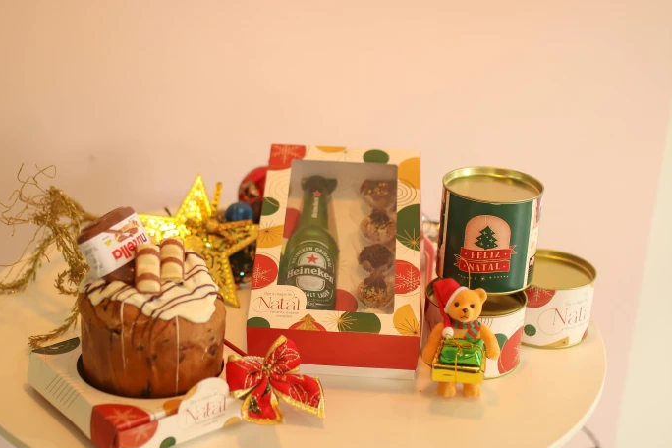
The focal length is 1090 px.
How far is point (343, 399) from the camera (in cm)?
108.2
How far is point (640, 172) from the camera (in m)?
1.573
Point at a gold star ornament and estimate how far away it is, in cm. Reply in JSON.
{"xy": [205, 235], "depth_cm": 126.6}
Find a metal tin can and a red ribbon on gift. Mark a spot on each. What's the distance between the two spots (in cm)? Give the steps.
Metal tin can: pixel (489, 228), depth ≈ 107.3 cm
Red ribbon on gift: pixel (273, 384), depth ≈ 103.4 cm
Gap across the image ≈ 26.0 cm
Depth gap = 107.3 - 103.4 = 3.9 cm
Total distance = √(gap across the image² + depth gap²) = √(26.0² + 3.9²) = 26.3 cm
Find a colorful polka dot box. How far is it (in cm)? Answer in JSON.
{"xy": [339, 260], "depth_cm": 118.8}
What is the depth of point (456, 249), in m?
1.097
